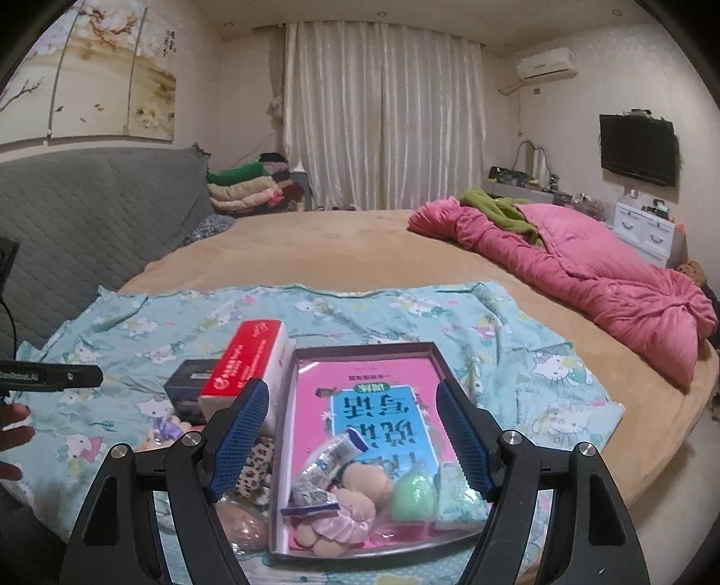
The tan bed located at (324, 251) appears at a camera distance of 38 inches.
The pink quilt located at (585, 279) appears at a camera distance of 21 inches.
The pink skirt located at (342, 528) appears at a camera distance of 7 inches.
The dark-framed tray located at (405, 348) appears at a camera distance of 17 inches.
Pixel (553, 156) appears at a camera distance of 78 inches.
